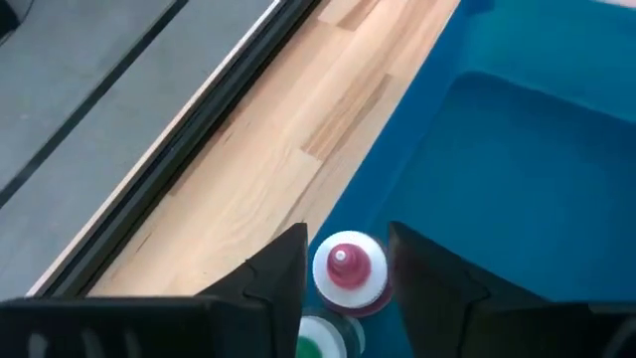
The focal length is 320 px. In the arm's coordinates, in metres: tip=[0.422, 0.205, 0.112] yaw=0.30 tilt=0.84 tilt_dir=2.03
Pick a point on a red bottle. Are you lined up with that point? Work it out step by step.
Red bottle: pixel (348, 270)
Going straight down, the gripper lands at: (351, 241)
Error right in the image ≈ -0.001 m
Error up in the image ≈ -0.010 m
Image right, in the arm's axes = (cos(yaw), sin(yaw)) = (cos(0.30), sin(0.30)) = (0.955, 0.296)
Image up, in the arm's axes = (-sin(yaw), cos(yaw)) = (-0.296, 0.955)
Move = error right × image right + error up × image up = -0.001 × (0.955, 0.296) + (-0.010) × (-0.296, 0.955) = (0.002, -0.010) m
Goal = tip + move = (0.422, 0.205) + (0.002, -0.010) = (0.424, 0.195) m
Distance to move = √(0.002² + (-0.010)²) = 0.010 m
Lined up (within 0.02 m)? 0.010 < 0.02, so yes
